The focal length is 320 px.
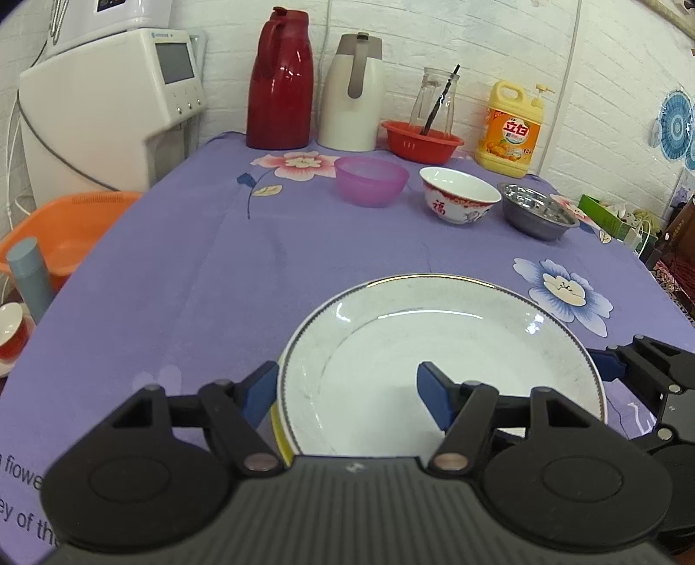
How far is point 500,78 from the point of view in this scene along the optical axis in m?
0.660

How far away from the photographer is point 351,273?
11.45 inches

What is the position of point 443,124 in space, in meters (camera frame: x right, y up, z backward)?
(0.184, 0.359, -0.626)

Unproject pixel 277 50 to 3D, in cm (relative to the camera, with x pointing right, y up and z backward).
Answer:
(-15.4, 45.4, -48.0)

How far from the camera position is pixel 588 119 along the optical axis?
71.6 centimetres

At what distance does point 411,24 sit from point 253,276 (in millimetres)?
721

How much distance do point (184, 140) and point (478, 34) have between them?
796 millimetres

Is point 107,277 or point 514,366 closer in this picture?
point 514,366

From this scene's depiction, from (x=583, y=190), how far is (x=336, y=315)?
3.619ft

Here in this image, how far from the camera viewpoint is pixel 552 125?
73.9cm

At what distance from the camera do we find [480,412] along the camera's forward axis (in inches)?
3.16

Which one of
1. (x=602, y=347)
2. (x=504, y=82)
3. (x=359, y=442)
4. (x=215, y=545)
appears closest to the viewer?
(x=215, y=545)

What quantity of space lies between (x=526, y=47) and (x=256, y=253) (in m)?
0.870

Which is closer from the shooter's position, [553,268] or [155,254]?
[155,254]

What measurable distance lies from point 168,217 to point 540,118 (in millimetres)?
810

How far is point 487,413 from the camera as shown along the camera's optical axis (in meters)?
0.079

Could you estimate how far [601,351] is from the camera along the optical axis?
0.150 m

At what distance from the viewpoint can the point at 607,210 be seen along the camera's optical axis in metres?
0.783

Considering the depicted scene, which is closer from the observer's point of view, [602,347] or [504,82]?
[602,347]

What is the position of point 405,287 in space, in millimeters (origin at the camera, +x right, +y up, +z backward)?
(29, 1, -205)

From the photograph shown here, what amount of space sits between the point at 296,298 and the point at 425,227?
8.11 inches

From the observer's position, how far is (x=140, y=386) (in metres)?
0.165

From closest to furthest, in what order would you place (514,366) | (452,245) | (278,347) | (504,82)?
(514,366), (278,347), (452,245), (504,82)
